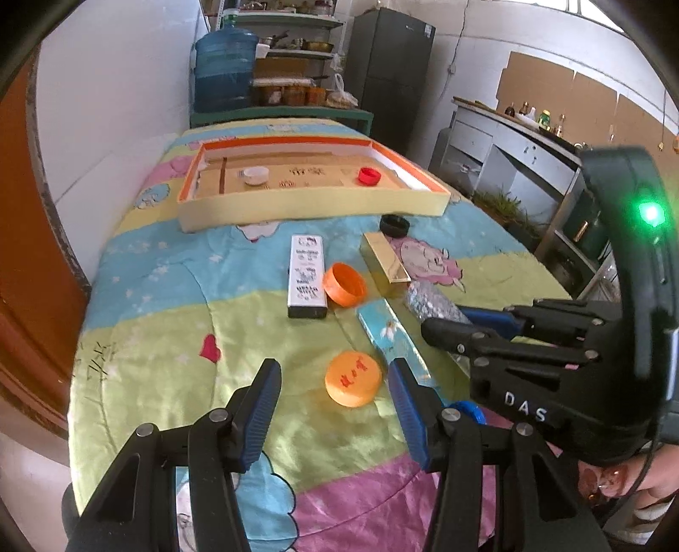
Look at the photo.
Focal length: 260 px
Q1. What's the z-distance of the point at (139,374) from the camera? A rough figure will do.
A1. 116 millimeters

Q2. Is the grey counter at pixel (504,144) nearer than 2000 millimeters to the camera or not?
A2. Yes

Q3. Need depth of the green bench at pixel (279,114) from the camera. A rough figure will do.
A3. 868 millimeters

Q4. The tied plastic bag at pixel (341,98) is how far from the camera? A rough figure will do.
A4. 933 millimeters

Q5. The orange cap at pixel (353,378): less than 290 millimeters from camera?
A5. Yes

